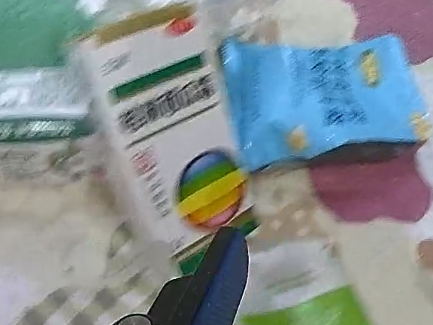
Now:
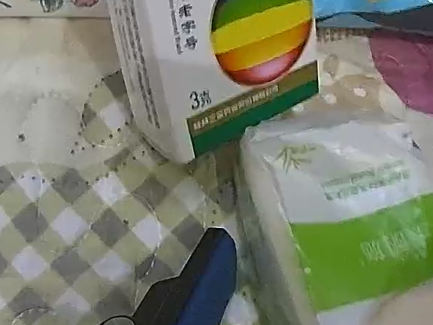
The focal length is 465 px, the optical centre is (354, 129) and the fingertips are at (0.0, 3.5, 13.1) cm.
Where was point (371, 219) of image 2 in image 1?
[296, 308]
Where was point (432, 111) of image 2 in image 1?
[359, 220]
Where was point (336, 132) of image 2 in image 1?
[271, 252]
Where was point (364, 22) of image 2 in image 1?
[296, 163]
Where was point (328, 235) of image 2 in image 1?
[268, 320]
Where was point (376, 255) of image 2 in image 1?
out of view
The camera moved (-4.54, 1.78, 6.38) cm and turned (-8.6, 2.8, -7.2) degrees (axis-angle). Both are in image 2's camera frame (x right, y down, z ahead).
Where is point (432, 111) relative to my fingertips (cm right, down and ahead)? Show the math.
Same point in image 1: (359, 220)
Lens distortion: small
With the camera's turn undone = (359, 220) rotated by (8.6, -2.8, 7.2) degrees = (329, 148)
Parallax in x = 329 - 432 = -103 px
Pixels from centre = 329 - 354 = -25 px
Depth = (focal length * move right - pixels from centre * move ahead) / parallax = (465 * (-4.54) - (-25) * 6.38) / (-103) = (-2111.1 - (-159.5)) / (-103) = -1951.6 / (-103) = 18.9 cm
Right of the camera = (x - centre x) * depth / focal length = (432 - 354) * 18.9 / 465 = 3.2 cm
Down from the camera = (y - centre y) * depth / focal length = (111 - 129) * 18.9 / 465 = -0.7 cm
Offset = (right, down, depth) - fingertips = (3.2, -0.7, 18.9) - (0.0, 3.5, 13.1) = (3.2, -4.2, 5.8) cm
Would closing now pinch that exact spot? no
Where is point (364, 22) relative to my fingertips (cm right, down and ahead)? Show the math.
Same point in image 1: (296, 163)
Lens distortion: small
With the camera's turn undone = (296, 163) rotated by (8.6, -2.8, 7.2) degrees = (273, 84)
Parallax in x = 273 - 364 = -91 px
Pixels from centre = 273 - 354 = -81 px
Depth = (focal length * move right - pixels from centre * move ahead) / parallax = (465 * (-4.54) - (-81) * 6.38) / (-91) = (-2111.1 - (-516.78)) / (-91) = -1594.32 / (-91) = 17.5 cm
Right of the camera = (x - centre x) * depth / focal length = (364 - 354) * 17.5 / 465 = 0.4 cm
Down from the camera = (y - centre y) * depth / focal length = (22 - 129) * 17.5 / 465 = -4.0 cm
Offset = (right, down, depth) - fingertips = (0.4, -4.0, 17.5) - (0.0, 3.5, 13.1) = (0.4, -7.5, 4.4) cm
Would closing now pinch that exact spot? no
